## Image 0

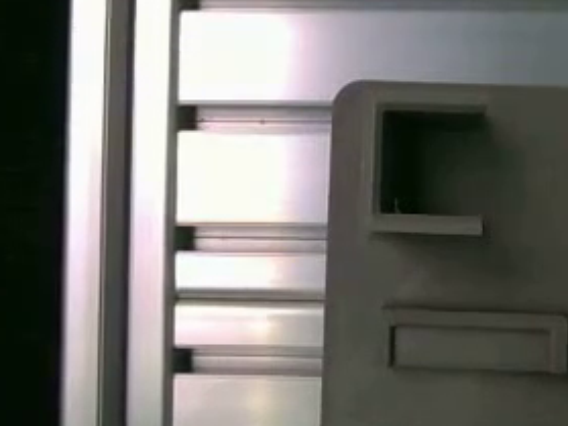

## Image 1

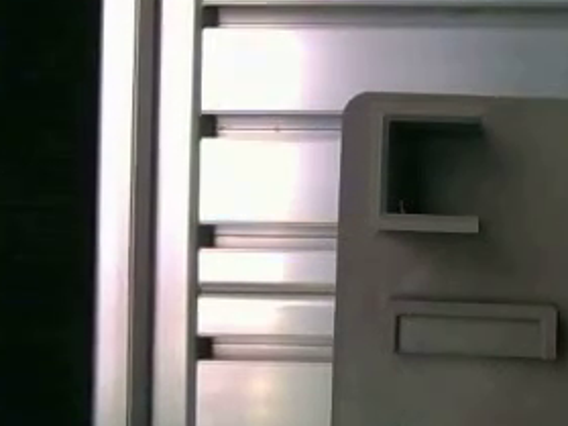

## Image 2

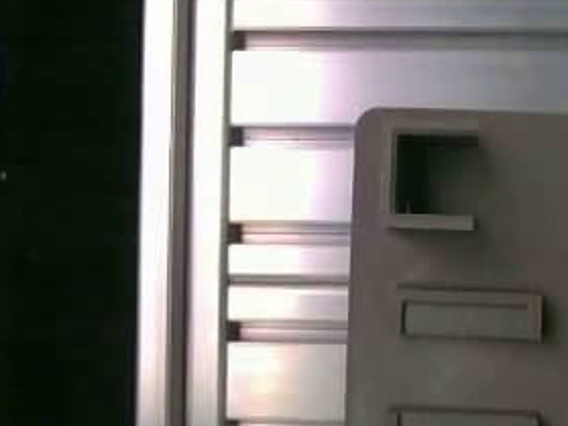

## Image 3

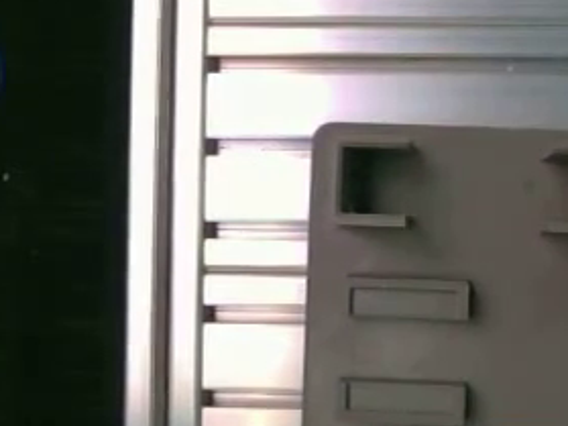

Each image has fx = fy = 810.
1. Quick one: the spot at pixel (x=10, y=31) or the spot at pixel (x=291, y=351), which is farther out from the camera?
The spot at pixel (x=10, y=31)
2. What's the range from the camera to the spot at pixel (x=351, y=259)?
378 millimeters
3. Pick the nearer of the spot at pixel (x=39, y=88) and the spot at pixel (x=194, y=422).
The spot at pixel (x=194, y=422)
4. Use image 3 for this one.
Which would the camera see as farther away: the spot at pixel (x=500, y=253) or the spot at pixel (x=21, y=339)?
The spot at pixel (x=21, y=339)
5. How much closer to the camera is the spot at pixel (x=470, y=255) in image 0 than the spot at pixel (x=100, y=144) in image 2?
1017 millimeters
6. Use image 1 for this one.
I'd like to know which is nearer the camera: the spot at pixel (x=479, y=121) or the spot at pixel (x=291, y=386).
The spot at pixel (x=479, y=121)
